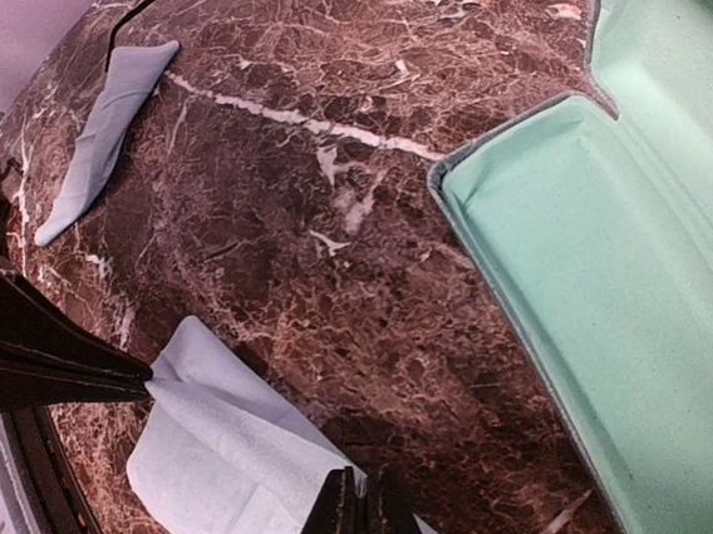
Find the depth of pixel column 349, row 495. 8.0 centimetres
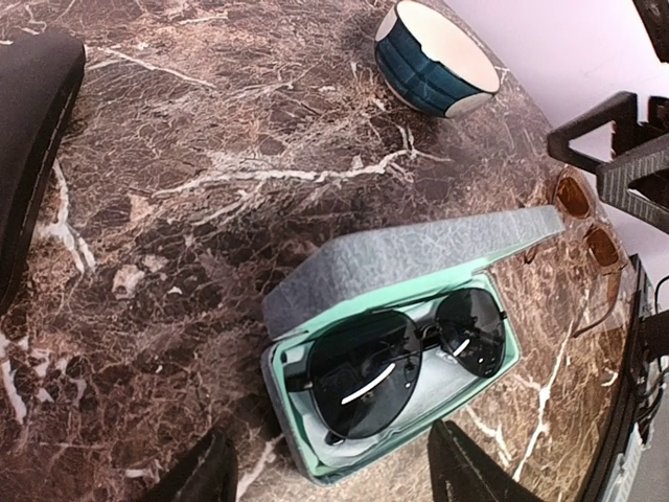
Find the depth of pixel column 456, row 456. 7.0 centimetres
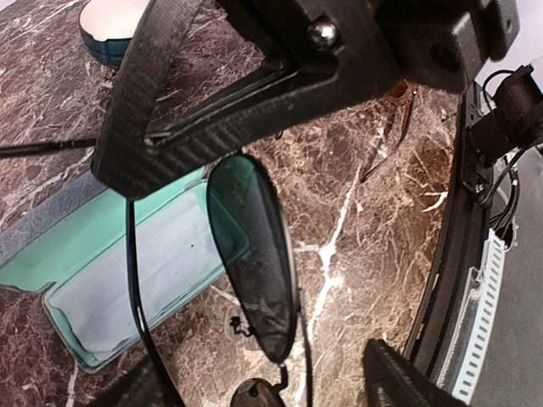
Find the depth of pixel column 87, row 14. 20.1 centimetres
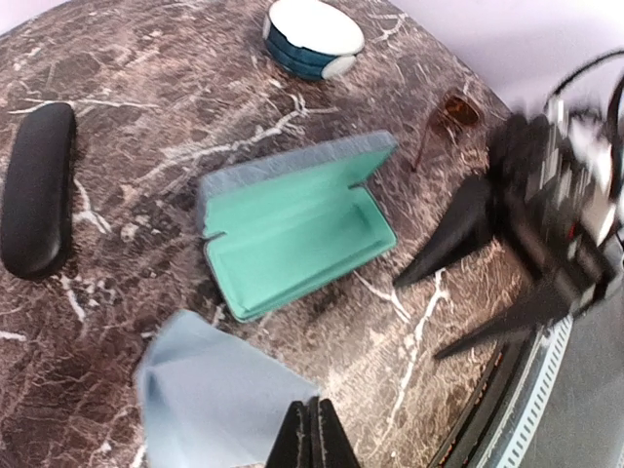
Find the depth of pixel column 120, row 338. 21.3 centimetres
